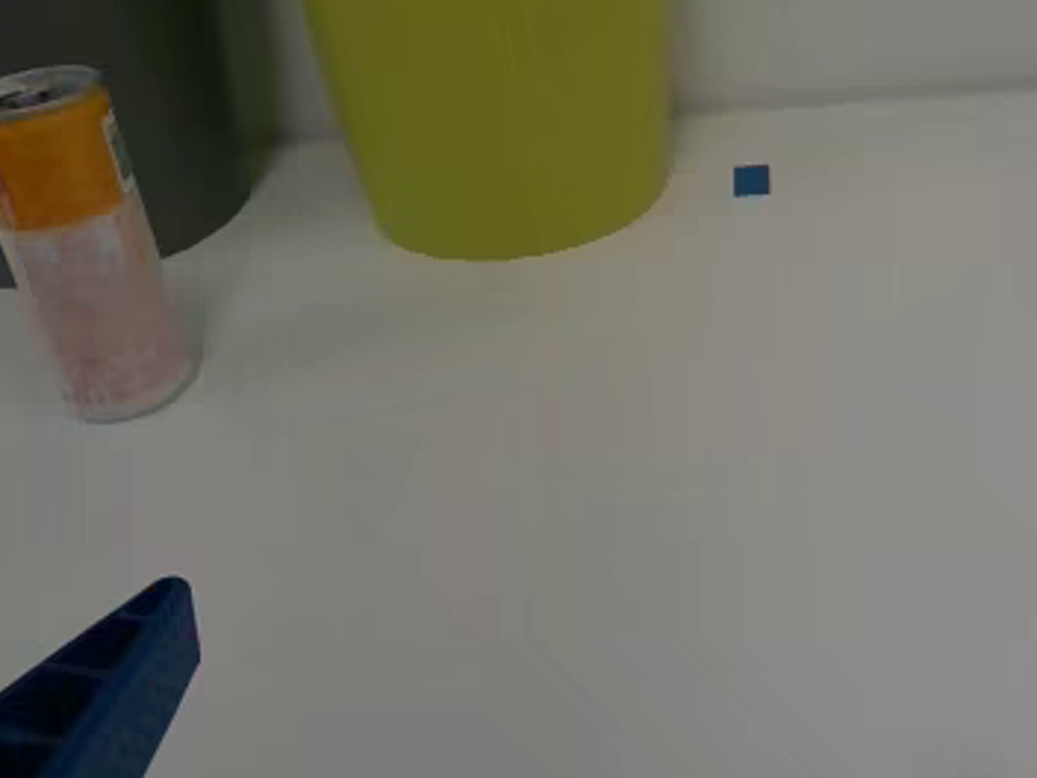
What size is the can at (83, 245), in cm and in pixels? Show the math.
Real size ≈ 13.8 cm
Edges: (17, 74), (147, 410)
Size in the image = √((147 - 17)² + (410 - 74)²) = 360 px
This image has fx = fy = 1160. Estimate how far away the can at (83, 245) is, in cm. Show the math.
Depth = focal length × real size / size in the image = 1160 × 13.8 / 360 = 44.5 cm
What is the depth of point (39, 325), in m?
0.44
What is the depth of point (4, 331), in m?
0.54
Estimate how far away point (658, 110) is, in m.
0.58
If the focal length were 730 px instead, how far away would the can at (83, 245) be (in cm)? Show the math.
Depth = focal length × real size / size in the image = 730 × 13.8 / 360 = 28.0 cm
